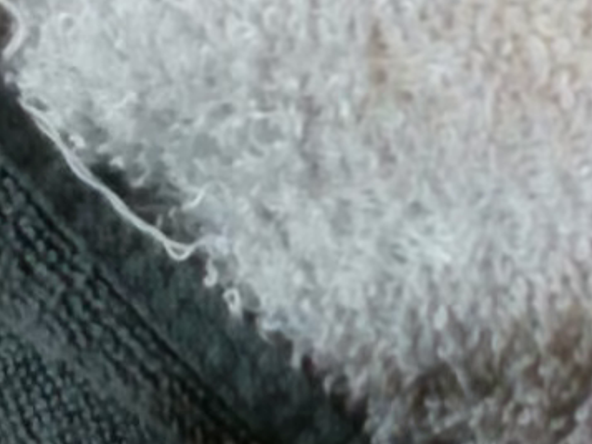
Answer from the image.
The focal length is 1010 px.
the surface at [354, 371] distance from the surface at [294, 35] - 4cm
the surface at [198, 17] depth from viewpoint - 12cm
distance camera to the surface at [433, 299] - 12cm
the surface at [294, 35] or the surface at [14, 90] farther away - the surface at [14, 90]
depth margin the surface at [20, 423] over the surface at [354, 371] - 2cm
